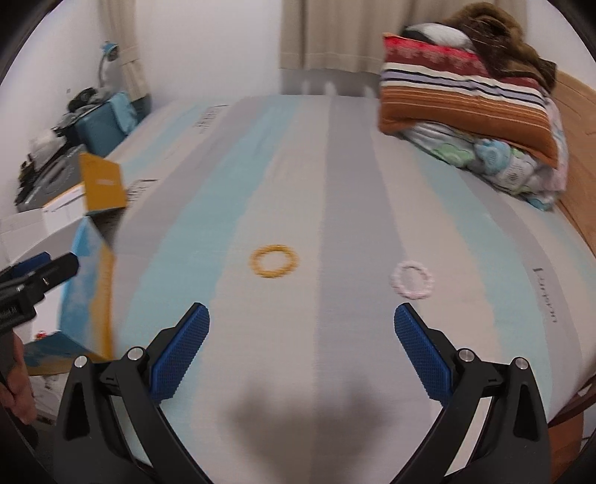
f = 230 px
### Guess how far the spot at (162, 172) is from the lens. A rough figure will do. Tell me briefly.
Close to 57 cm.

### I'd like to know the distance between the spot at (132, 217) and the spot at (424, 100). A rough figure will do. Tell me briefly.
approx 89 cm

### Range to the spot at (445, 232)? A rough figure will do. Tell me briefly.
41 cm, roughly.

